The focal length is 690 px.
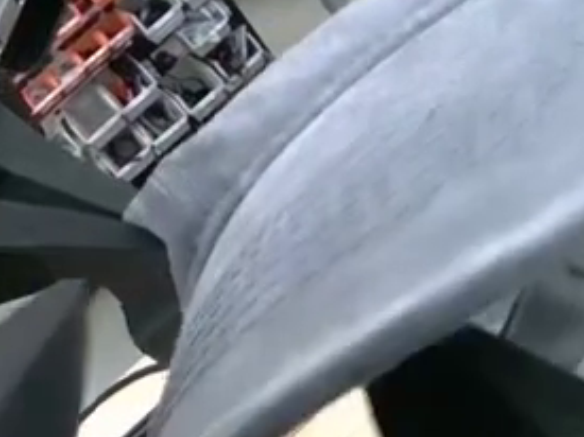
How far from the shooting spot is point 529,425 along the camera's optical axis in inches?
2.74

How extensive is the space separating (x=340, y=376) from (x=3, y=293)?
0.14 metres

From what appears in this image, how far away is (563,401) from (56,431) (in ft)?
0.18

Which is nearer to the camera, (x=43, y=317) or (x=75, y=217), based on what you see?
(x=43, y=317)

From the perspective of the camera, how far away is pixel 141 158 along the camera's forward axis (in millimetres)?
2215

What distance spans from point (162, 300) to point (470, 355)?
0.12 m

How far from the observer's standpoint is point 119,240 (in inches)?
6.69

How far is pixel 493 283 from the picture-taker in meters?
0.07

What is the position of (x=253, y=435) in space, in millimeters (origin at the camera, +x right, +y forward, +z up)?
(-5, 77, -24)

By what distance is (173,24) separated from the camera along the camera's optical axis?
2.09 meters

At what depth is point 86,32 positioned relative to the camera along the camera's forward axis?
2069 millimetres

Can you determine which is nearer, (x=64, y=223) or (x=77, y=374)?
(x=77, y=374)

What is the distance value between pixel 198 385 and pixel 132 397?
72.5 cm

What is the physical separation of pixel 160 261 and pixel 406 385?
0.10 m

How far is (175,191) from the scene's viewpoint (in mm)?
159

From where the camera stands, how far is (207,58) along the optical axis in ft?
7.31

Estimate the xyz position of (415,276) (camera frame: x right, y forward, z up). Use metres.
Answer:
(0.013, 0.078, -0.006)

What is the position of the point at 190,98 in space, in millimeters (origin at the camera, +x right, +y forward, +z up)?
(-346, 2262, 402)

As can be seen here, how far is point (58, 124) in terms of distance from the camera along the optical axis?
2130 mm

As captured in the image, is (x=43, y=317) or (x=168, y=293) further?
(x=168, y=293)
